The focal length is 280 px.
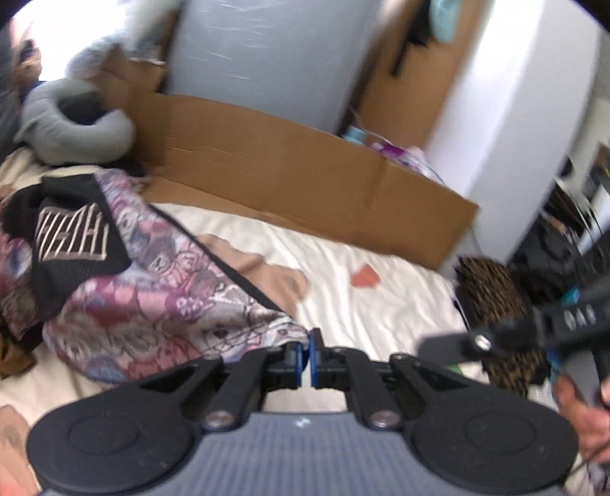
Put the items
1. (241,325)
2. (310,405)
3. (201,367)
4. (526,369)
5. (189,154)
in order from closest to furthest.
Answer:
(201,367) < (241,325) < (310,405) < (526,369) < (189,154)

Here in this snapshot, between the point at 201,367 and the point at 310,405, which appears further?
the point at 310,405

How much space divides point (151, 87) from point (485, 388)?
2.425ft

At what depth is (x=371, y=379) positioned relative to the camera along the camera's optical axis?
0.249 ft

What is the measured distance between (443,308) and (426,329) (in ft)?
0.307

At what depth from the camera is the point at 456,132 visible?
0.591m

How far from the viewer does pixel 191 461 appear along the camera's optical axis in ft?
0.143

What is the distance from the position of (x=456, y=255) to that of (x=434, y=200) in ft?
0.538

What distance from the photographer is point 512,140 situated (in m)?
0.470

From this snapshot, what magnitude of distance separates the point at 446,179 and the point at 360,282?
0.372 metres

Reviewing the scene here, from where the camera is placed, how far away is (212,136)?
0.560m

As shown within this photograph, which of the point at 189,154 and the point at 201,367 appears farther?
the point at 189,154

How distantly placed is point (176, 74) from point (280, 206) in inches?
16.94

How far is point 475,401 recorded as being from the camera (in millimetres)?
57

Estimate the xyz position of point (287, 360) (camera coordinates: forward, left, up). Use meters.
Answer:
(0.100, 0.006, -0.035)

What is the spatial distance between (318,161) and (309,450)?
581mm

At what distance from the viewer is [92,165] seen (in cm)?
40.1

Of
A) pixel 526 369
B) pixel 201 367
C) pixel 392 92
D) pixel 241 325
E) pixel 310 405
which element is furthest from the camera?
pixel 392 92

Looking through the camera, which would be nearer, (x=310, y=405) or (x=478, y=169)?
(x=310, y=405)

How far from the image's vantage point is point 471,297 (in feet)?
1.642

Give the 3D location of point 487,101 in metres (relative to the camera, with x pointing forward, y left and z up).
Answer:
(0.471, -0.444, 0.397)

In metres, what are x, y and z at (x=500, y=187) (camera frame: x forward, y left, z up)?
(0.543, -0.489, 0.195)

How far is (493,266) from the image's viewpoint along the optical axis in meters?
0.573
